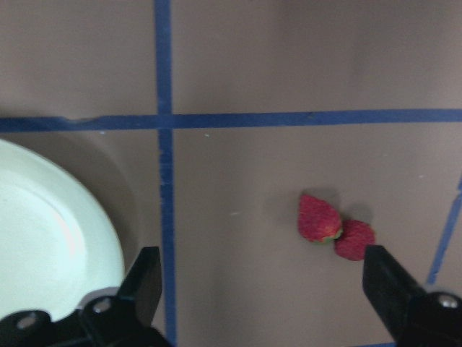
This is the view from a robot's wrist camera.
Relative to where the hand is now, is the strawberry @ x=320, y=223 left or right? Right
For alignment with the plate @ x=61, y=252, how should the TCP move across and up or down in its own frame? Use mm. 132 millimetres to the left, 30 millimetres down
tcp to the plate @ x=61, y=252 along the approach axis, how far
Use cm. Approximately 6.3 centimetres
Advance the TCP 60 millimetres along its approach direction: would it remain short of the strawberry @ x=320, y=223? Yes
